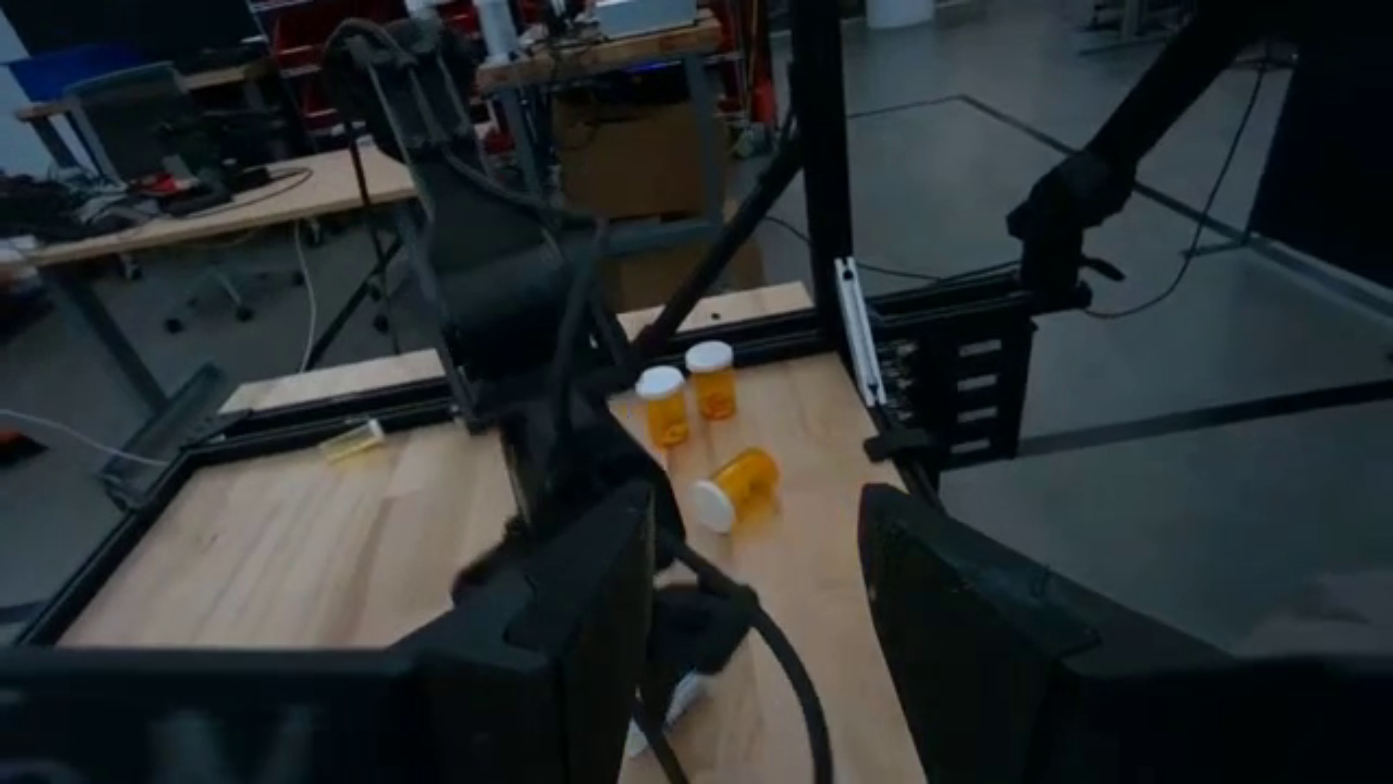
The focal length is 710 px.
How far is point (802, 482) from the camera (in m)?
0.614
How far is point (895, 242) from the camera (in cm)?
299.0
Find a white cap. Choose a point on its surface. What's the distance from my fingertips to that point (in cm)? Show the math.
Where the fingertips would meet: pixel (766, 521), depth ≈ 11.0 cm
White cap: pixel (712, 508), depth ≈ 56.7 cm
Ahead = object depth − fingertip depth = 56.7 − 11.0 = 45.7 cm
Right of the fingertips ≈ -0.1 cm
Down from the fingertips ≈ 6.9 cm
Total distance = √(ahead² + right² + down²) = √(45.7² + (-0.1)² + 6.9²) = 46.2 cm
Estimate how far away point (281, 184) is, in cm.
226.0
